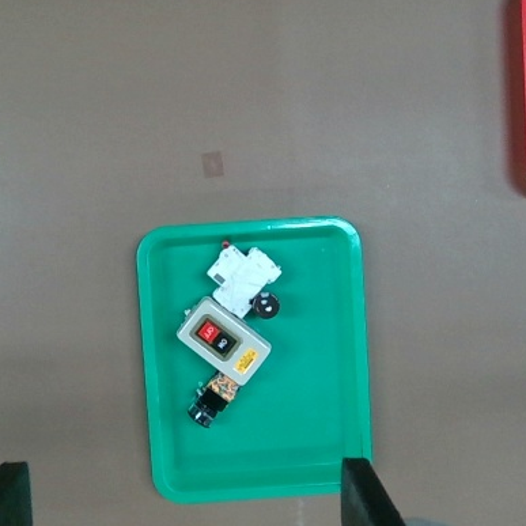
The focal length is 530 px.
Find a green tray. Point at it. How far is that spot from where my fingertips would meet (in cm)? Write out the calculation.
Where the fingertips would meet: pixel (188, 470), depth ≈ 16.4 cm
Green tray: pixel (301, 417), depth ≈ 65.0 cm
Forward = object depth − fingertip depth = 65.0 − 16.4 = 48.6 cm
Right of the fingertips ≈ 10.8 cm
Down from the fingertips ≈ 12.0 cm
Total distance = √(forward² + right² + down²) = √(48.6² + 10.8² + 12.0²) = 51.2 cm
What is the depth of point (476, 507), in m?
0.663
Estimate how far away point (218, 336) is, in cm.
59.4
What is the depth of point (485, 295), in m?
0.650
